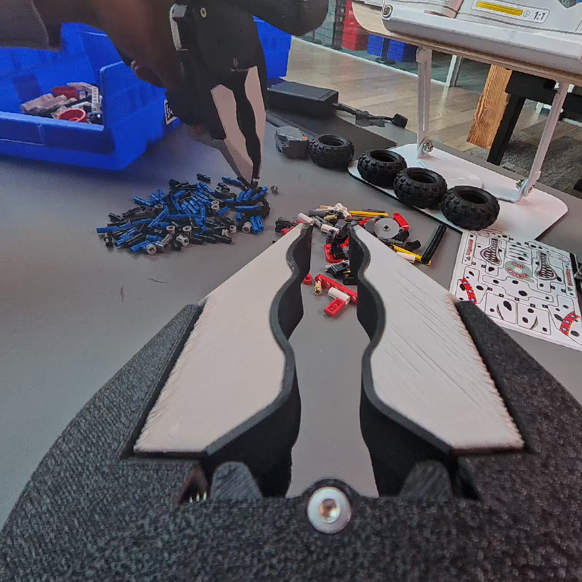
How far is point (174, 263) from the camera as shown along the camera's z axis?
310 millimetres

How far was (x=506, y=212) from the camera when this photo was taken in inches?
14.89

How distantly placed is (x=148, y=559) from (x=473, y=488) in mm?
46

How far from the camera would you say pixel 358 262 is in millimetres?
124

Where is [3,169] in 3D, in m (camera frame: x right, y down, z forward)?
(-0.286, -0.126, 0.413)

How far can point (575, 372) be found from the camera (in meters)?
0.234

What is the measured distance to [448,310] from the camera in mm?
90

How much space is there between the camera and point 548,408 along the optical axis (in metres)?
0.066

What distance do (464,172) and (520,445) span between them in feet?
1.455

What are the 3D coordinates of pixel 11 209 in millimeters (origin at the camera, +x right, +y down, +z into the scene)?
(-241, -75, 360)

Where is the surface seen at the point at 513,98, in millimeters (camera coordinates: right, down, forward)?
(1074, -926, 1640)

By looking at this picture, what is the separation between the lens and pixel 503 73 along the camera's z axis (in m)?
2.052

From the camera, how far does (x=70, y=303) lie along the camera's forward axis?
0.277 m

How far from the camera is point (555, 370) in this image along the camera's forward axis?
0.235 m
